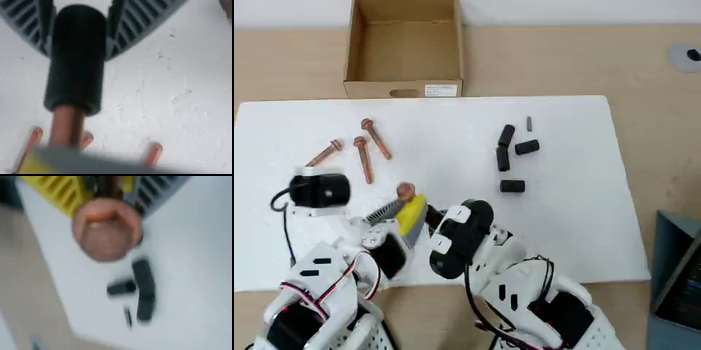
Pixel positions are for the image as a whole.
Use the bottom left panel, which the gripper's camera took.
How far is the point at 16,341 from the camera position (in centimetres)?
21.7

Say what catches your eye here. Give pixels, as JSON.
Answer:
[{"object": "bolt", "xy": [106, 230]}]

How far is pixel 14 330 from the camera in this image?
224 mm

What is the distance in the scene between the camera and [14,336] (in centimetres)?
21.9
